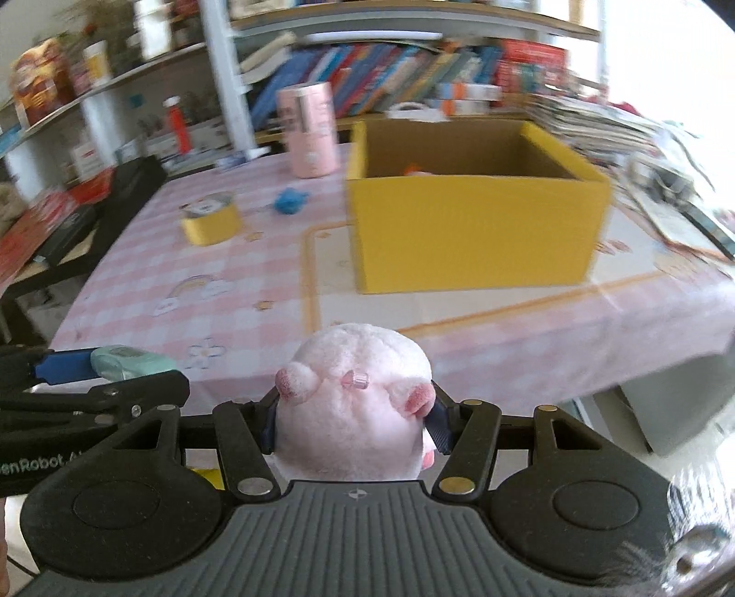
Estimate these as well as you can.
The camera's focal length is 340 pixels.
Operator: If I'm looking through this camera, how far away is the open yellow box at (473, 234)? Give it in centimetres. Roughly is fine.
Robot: Around 27 cm.
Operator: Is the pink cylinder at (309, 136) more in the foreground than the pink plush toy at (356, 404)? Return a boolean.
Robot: False
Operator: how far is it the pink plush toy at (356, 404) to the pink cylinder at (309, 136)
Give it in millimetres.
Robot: Around 518 mm.
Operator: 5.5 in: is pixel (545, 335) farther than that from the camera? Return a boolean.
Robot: True
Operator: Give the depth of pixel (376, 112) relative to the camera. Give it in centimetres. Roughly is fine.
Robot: Around 74 cm.
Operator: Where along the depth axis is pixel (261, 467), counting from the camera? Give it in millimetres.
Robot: Around 62 mm.
